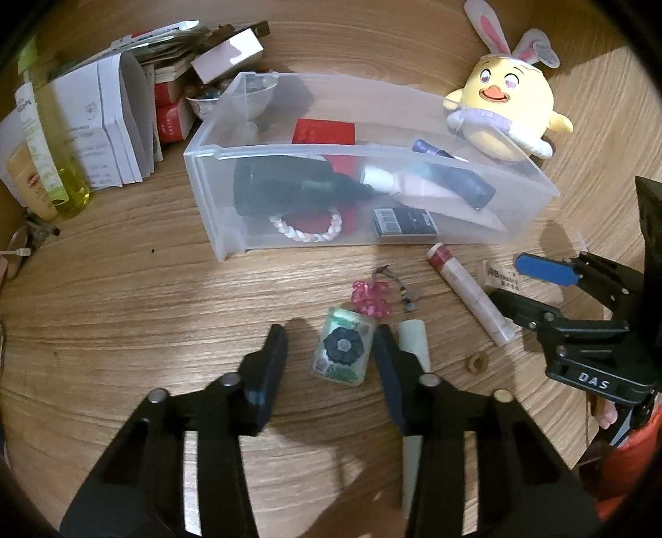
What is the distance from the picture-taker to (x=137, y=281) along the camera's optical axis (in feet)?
0.435

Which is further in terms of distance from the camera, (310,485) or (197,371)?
(197,371)

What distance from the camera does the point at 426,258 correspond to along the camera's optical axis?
0.174 m

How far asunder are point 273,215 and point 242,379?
0.086m

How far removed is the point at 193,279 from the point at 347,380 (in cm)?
10.7

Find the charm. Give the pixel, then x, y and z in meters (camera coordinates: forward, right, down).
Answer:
[343, 351], at (0.117, 0.006, 0.040)

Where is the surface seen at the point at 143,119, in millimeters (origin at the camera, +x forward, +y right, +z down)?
(156, -172, -136)

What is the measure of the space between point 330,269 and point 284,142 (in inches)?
6.17

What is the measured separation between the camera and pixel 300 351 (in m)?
0.126

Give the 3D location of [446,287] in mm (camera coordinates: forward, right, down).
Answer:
(162, 79, 14)

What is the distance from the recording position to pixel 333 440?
101mm

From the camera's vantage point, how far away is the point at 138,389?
97 millimetres

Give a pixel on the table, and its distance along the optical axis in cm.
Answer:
(124, 298), 12.4 cm

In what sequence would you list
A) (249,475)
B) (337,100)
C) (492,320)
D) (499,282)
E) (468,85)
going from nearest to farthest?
(249,475) → (492,320) → (499,282) → (337,100) → (468,85)

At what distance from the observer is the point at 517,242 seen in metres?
0.205

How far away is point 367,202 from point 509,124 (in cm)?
26.4

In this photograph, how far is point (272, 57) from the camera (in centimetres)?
24.2

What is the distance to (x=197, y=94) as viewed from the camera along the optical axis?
198 millimetres

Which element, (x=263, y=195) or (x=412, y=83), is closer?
(x=263, y=195)
